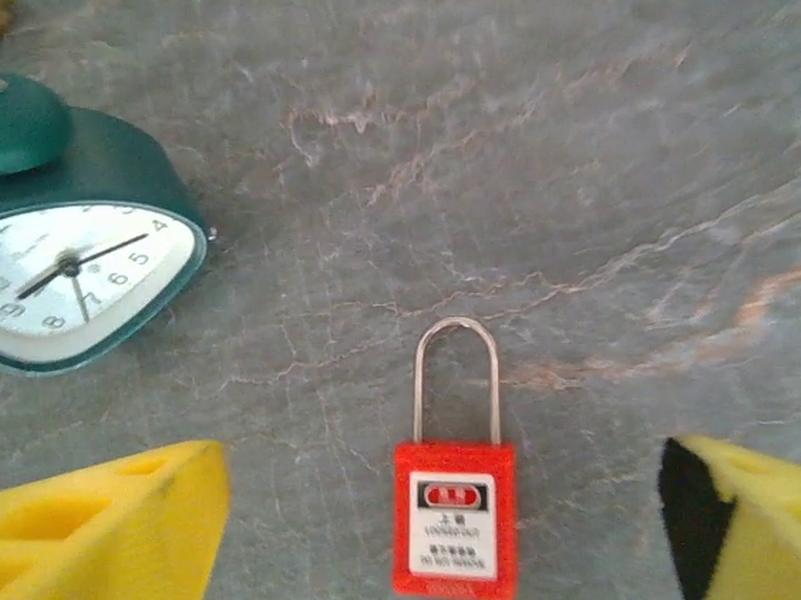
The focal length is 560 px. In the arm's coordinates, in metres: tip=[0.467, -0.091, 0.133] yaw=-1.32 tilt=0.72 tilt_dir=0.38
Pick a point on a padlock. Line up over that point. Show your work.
Padlock: pixel (455, 528)
Spot straight below the gripper: (479, 439)
Offset right in the picture ≈ -0.008 m
Offset up in the picture ≈ -0.026 m
Picture right, in the arm's axes = (cos(yaw), sin(yaw)) = (cos(-1.32), sin(-1.32)) = (0.248, -0.969)
Picture up, in the arm's axes = (-sin(yaw), cos(yaw)) = (0.969, 0.248)
Move = offset right × picture right + offset up × picture up = -0.008 × (0.248, -0.969) + (-0.026) × (0.969, 0.248) = (-0.027, 0.001) m
New position = tip + move = (0.467, -0.091) + (-0.027, 0.001) = (0.440, -0.090) m
Distance to move = √((-0.027)² + 0.001²) = 0.027 m
Lined up already (within 0.02 m)? 0.027 ≥ 0.02, so no
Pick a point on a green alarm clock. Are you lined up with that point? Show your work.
Green alarm clock: pixel (97, 233)
Spot straight below the gripper: (479, 439)
Offset right in the picture ≈ -0.125 m
Offset up in the picture ≈ 0.068 m
Picture right, in the arm's axes = (cos(yaw), sin(yaw)) = (cos(-1.32), sin(-1.32)) = (0.248, -0.969)
Picture up, in the arm's axes = (-sin(yaw), cos(yaw)) = (0.969, 0.248)
Move = offset right × picture right + offset up × picture up = -0.125 × (0.248, -0.969) + 0.068 × (0.969, 0.248) = (0.035, 0.138) m
New position = tip + move = (0.467, -0.091) + (0.035, 0.138) = (0.502, 0.047) m
Distance to move = √(0.035² + 0.138²) = 0.142 m
Lined up (within 0.02 m)? 0.142 ≥ 0.02, so no
